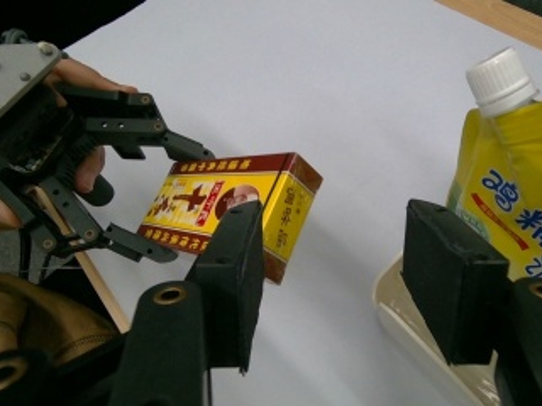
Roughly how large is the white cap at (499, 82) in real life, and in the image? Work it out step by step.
Actual size ≈ 2.1 cm
Edge pixels: (488, 59), (513, 109)
Size in the image = √((513 - 488)² + (109 - 59)²) = 56 px
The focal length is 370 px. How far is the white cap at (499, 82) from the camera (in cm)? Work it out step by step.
Depth = focal length · actual size / size in the image = 370 · 2.1 / 56 = 13.9 cm
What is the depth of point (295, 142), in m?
0.40
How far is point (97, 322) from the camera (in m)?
0.37
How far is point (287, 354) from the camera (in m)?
0.30
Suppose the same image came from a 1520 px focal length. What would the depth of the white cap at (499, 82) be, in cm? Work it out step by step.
Depth = focal length · actual size / size in the image = 1520 · 2.1 / 56 = 57.0 cm
